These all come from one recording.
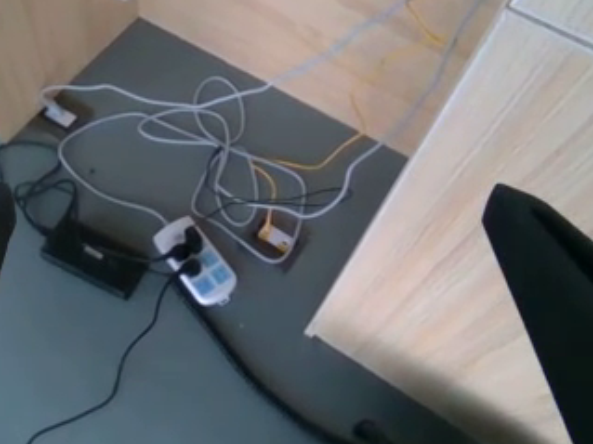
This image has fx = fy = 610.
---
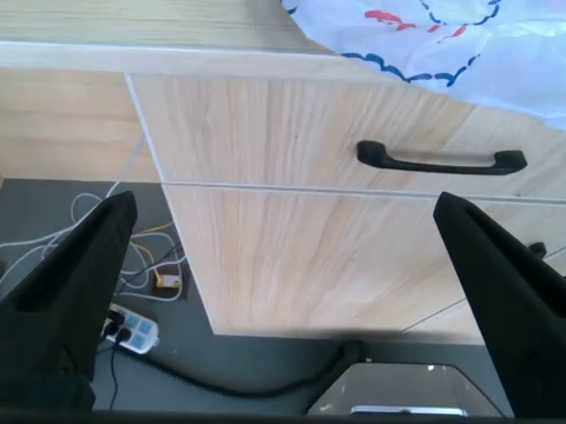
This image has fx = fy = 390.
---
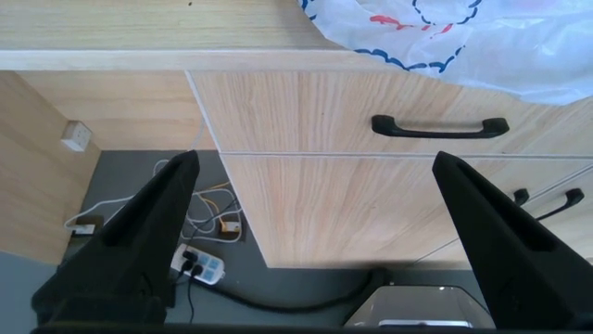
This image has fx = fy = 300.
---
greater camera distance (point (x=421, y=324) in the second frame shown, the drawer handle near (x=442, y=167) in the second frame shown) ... Point (x=421, y=324) in the second frame shown.
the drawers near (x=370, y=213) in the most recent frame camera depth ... 52.1 cm.
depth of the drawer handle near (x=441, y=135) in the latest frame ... 28.8 cm.
